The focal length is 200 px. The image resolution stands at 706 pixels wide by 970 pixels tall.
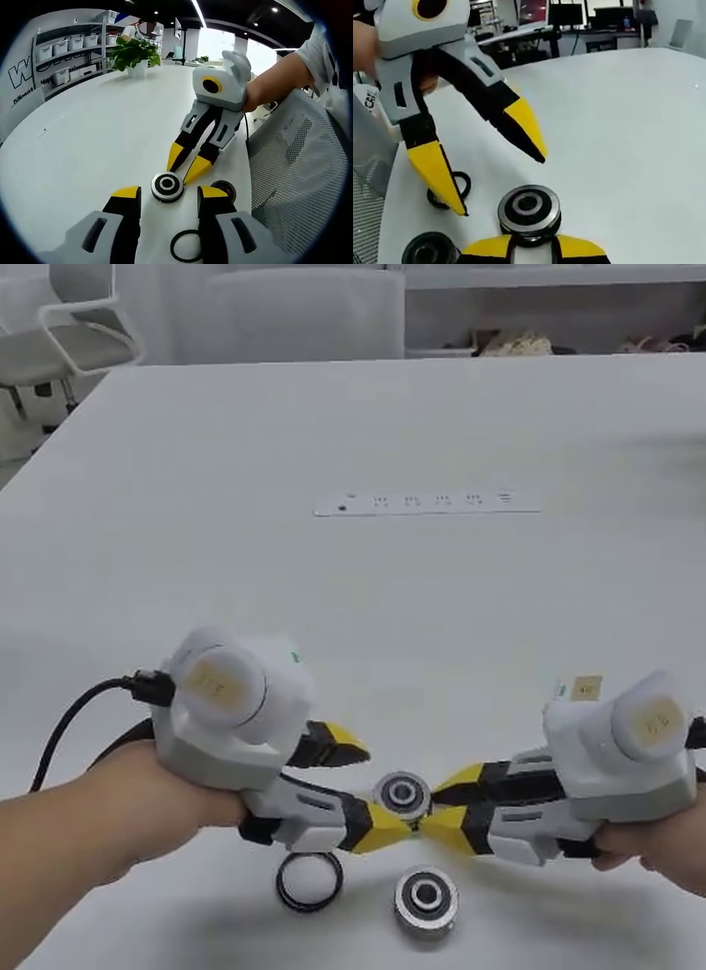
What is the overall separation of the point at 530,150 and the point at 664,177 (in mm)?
122

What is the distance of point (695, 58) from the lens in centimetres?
61.5

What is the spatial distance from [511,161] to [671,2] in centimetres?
240.6

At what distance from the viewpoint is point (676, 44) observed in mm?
1504

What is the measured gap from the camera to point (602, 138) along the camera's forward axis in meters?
0.22

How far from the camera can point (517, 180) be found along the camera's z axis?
0.585 feet

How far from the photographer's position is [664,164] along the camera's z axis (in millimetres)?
162

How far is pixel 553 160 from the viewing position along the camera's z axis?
0.643 ft

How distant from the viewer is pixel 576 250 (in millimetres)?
79

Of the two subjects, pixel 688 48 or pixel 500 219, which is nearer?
pixel 500 219

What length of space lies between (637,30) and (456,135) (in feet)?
8.17

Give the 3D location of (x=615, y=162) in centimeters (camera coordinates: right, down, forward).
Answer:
(8.1, 2.9, 17.8)

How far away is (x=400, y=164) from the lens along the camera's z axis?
0.23 metres

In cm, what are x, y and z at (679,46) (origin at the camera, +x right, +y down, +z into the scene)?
(147.0, -85.6, 146.2)

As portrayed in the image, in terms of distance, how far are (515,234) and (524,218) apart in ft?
0.04

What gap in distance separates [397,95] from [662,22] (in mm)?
2485

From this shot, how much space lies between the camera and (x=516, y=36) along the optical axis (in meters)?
0.65

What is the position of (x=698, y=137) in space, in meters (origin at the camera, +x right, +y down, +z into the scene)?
(0.205, 0.005, 0.185)

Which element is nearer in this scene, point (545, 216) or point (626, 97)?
point (545, 216)

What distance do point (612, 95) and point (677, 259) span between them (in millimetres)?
278

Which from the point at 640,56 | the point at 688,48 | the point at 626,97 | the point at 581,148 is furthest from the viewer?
the point at 688,48

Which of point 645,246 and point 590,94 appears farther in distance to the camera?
point 590,94

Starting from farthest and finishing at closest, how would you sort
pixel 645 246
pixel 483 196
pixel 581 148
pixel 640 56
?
pixel 640 56
pixel 581 148
pixel 483 196
pixel 645 246
